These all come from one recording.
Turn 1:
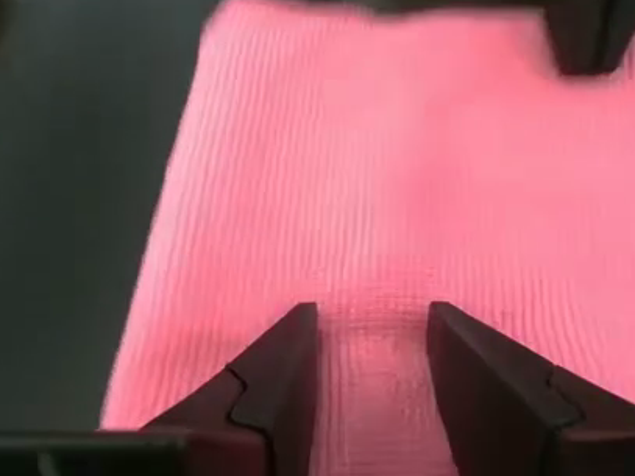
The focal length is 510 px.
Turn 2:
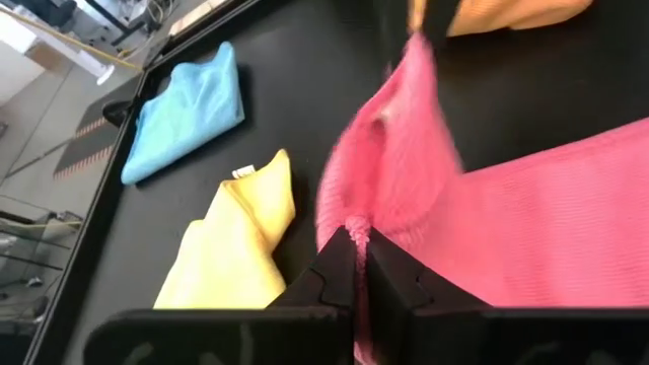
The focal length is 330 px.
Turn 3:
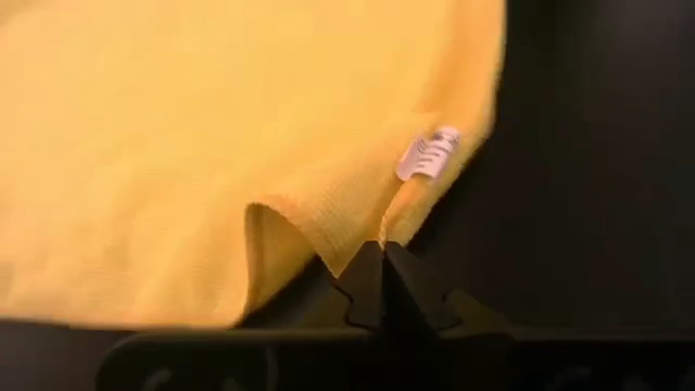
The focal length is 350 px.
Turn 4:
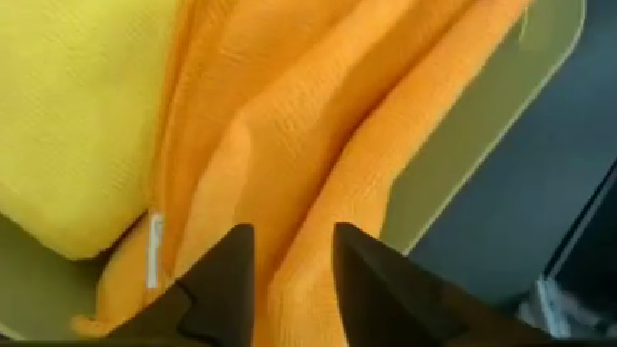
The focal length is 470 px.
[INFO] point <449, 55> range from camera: 5.8 inches
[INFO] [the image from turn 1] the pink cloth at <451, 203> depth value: 4.9 inches
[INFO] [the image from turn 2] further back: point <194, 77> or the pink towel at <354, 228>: point <194, 77>
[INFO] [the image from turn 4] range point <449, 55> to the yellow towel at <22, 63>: 5.2 inches
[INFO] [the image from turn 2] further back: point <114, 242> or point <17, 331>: point <17, 331>
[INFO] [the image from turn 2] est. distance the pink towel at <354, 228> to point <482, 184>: 5.3 inches
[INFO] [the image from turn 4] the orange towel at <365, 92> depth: 5.8 inches
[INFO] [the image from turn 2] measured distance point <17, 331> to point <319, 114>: 111.4 inches
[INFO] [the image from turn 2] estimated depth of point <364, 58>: 13.0 inches
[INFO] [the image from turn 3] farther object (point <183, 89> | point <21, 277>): point <183, 89>
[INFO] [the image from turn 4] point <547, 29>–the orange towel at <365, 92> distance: 2.6 inches
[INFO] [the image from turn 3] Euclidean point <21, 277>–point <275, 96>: 5.7 inches
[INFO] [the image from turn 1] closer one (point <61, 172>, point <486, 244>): point <486, 244>
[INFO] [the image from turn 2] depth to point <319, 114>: 12.8 inches
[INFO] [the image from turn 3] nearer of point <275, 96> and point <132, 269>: point <132, 269>
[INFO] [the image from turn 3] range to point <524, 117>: 6.1 inches
